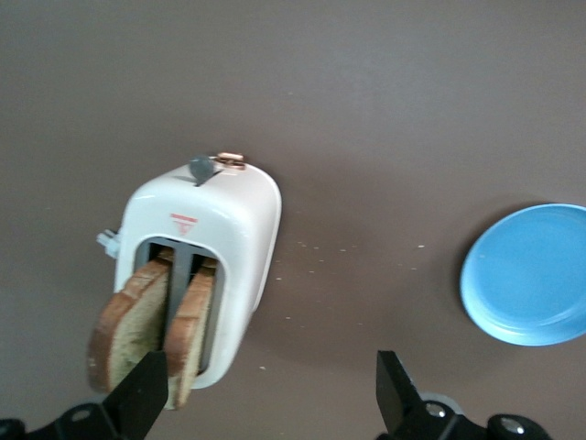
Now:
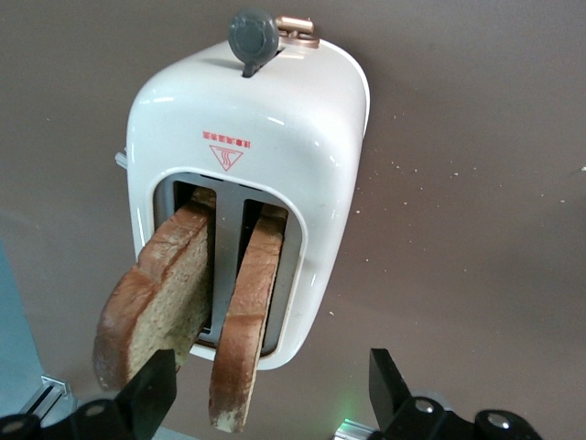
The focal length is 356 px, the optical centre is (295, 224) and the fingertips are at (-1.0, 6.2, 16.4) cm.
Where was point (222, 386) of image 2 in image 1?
[169, 357]
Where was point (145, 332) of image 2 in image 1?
[123, 329]
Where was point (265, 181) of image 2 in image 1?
[205, 242]
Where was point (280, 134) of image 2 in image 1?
[214, 215]
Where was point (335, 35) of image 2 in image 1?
[258, 162]
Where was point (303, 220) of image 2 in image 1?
[226, 265]
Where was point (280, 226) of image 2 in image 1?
[213, 272]
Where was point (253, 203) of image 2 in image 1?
[197, 257]
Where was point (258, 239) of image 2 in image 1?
[199, 278]
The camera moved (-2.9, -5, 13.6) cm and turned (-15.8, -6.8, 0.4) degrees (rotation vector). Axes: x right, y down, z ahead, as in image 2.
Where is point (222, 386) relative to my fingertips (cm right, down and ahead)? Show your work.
Match in image 1: (169, 357)
Lens distortion: small
With the camera's turn undone = (169, 357) rotated by (15.8, 6.8, -0.4) degrees = (221, 251)
Parallax in y = 251 - 386 = -135 px
Pixels from centre = 251 - 224 = 27 px
Depth = (focal length · move down - pixels from centre · move ahead) / parallax = (356 · (-5) - 27 · 13.6) / (-135) = (-1780 - 367.2) / (-135) = -2147.2 / (-135) = 15.9 cm
Right of the camera = (x - centre x) · depth / focal length = (222 - 295) · 15.9 / 356 = -3.3 cm
Down from the camera = (y - centre y) · depth / focal length = (386 - 224) · 15.9 / 356 = 7.2 cm
From the fingertips = (right, down, depth) - fingertips = (-3.3, 7.2, 15.9) - (-1.0, 6.2, 16.4) = (-2.3, 1.0, -0.5) cm
Between the fingers? maybe
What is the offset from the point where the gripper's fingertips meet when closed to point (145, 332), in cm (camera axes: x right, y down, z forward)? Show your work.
Match in image 1: (123, 329)
Lens distortion: small
With the camera's turn undone = (123, 329) rotated by (15.8, 6.8, -0.4) degrees = (179, 226)
Parallax in y = 226 - 332 = -106 px
Pixels from centre = 226 - 224 = 2 px
Depth = (focal length · move down - pixels from centre · move ahead) / parallax = (356 · (-5) - 2 · 13.6) / (-106) = (-1780 - 27.2) / (-106) = -1807.2 / (-106) = 17.0 cm
Right of the camera = (x - centre x) · depth / focal length = (145 - 295) · 17.0 / 356 = -7.2 cm
Down from the camera = (y - centre y) · depth / focal length = (332 - 224) · 17.0 / 356 = 5.2 cm
From the fingertips = (right, down, depth) - fingertips = (-7.2, 5.2, 17.0) - (-1.0, 6.2, 16.4) = (-6.2, -1.0, 0.6) cm
Between the fingers? no
